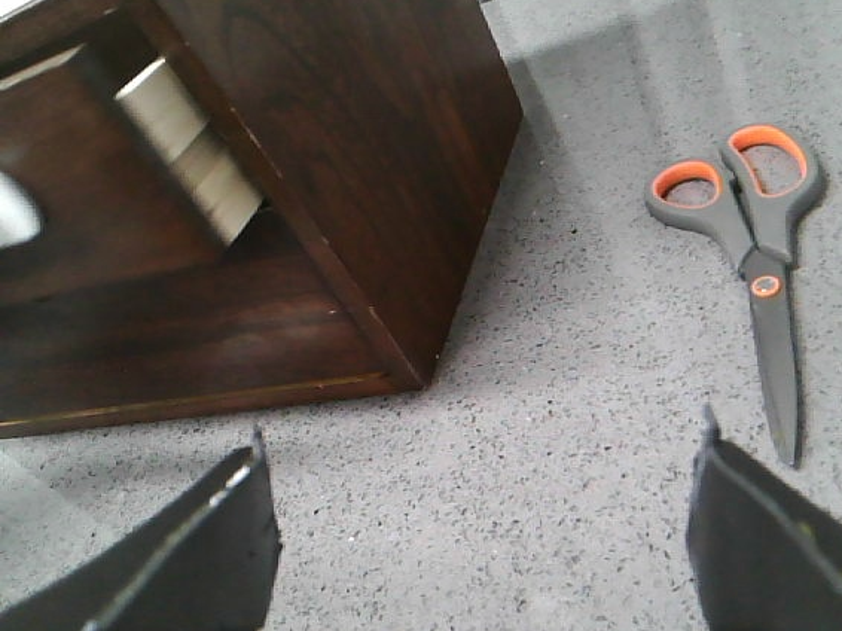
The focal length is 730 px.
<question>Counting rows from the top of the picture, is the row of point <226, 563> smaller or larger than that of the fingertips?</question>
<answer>larger</answer>
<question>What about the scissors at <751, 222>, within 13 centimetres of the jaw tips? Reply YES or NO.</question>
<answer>NO</answer>
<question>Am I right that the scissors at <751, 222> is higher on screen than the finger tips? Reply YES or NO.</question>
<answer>YES</answer>
